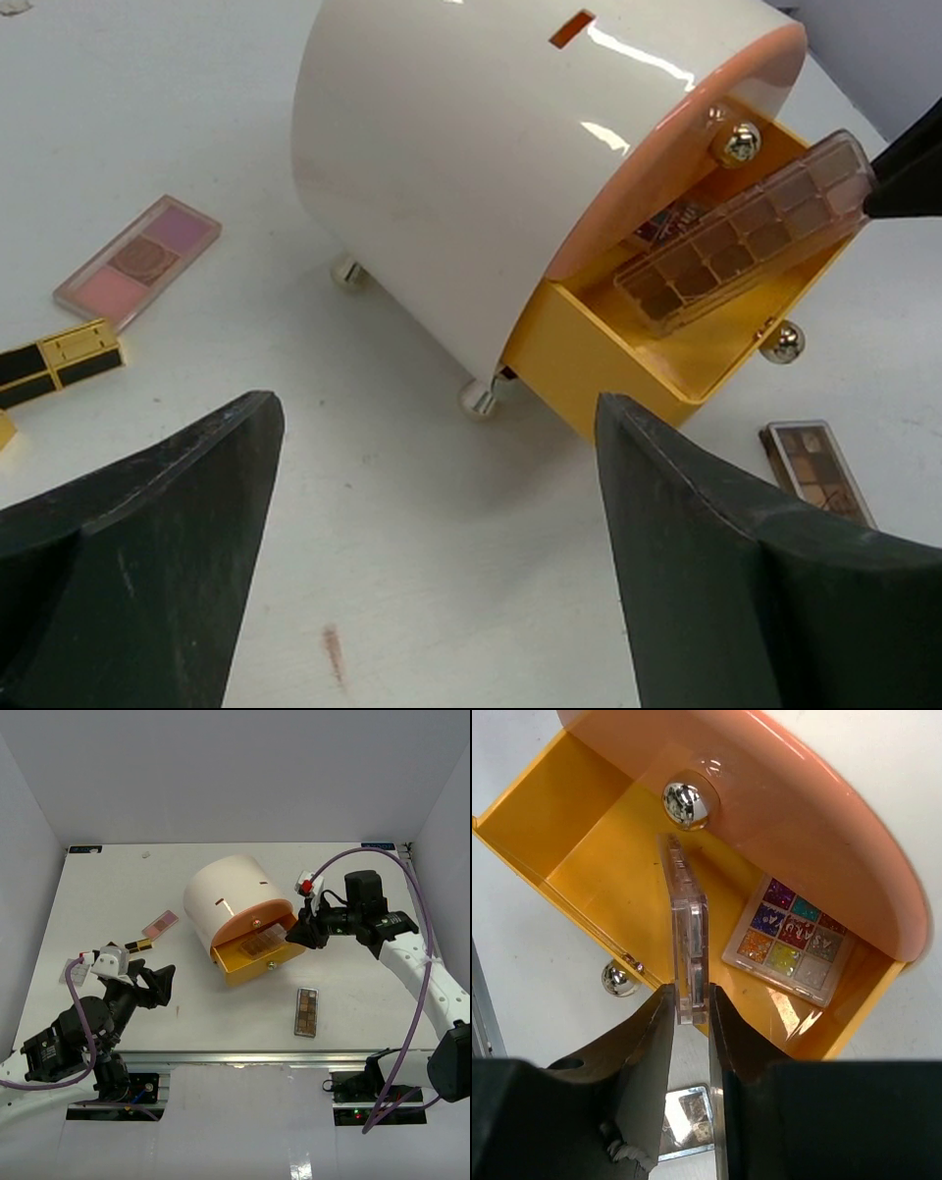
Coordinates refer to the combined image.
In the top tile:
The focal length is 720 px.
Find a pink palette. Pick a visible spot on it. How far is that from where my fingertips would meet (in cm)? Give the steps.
Where the fingertips would meet: pixel (435, 408), depth ≈ 14.9 cm
Pink palette: pixel (137, 259), depth ≈ 46.1 cm
Ahead = object depth - fingertip depth = 46.1 - 14.9 = 31.2 cm
Right of the fingertips ≈ -20.3 cm
Down from the fingertips ≈ -6.1 cm
Total distance = sqrt(ahead^2 + right^2 + down^2) = sqrt(31.2^2 + (-20.3)^2 + (-6.1)^2) = 37.7 cm
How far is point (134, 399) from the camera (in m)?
0.41
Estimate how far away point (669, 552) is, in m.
0.10
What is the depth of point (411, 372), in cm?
46.5
